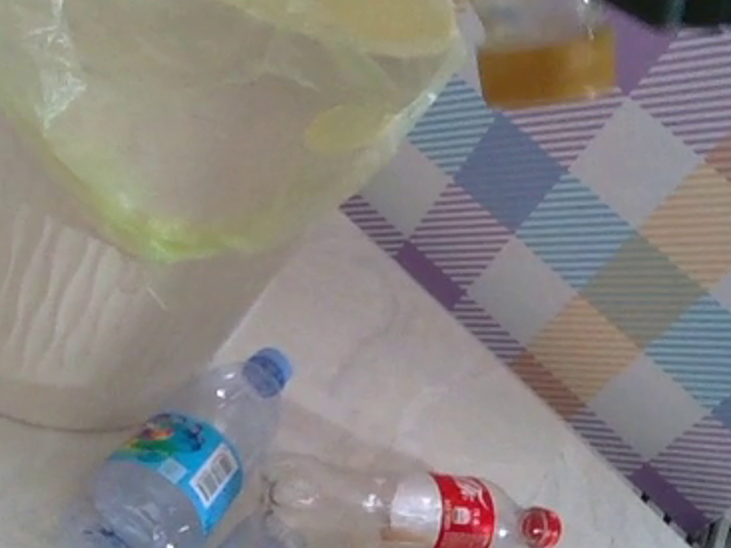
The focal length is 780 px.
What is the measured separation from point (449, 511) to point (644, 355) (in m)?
0.36

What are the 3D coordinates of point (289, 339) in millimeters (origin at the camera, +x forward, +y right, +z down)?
(640, -62, 55)

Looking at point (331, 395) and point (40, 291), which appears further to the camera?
point (331, 395)

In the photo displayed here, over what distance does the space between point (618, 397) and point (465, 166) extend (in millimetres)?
289

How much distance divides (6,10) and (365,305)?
473 mm

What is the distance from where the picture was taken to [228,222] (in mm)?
365

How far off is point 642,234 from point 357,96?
49.5 cm

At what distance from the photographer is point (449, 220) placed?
2.794 feet

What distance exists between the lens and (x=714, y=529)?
0.77 meters

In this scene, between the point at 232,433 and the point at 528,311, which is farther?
the point at 528,311

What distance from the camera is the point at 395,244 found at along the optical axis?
35.18 inches

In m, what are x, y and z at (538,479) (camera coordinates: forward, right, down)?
(0.674, 0.152, 0.181)

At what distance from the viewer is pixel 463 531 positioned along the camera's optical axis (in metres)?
0.51

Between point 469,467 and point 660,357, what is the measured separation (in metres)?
0.26

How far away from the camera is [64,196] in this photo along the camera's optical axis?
1.116ft

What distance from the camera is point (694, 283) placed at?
0.74 meters

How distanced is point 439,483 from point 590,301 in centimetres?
34.9

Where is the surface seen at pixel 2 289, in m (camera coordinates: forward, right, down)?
(0.393, -0.182, 0.008)

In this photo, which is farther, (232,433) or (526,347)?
(526,347)

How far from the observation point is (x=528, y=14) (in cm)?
22.2

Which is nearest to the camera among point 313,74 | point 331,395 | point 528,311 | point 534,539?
point 313,74

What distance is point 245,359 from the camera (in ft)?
1.97

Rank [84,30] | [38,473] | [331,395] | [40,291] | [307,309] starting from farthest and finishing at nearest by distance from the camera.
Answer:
[307,309], [331,395], [38,473], [40,291], [84,30]
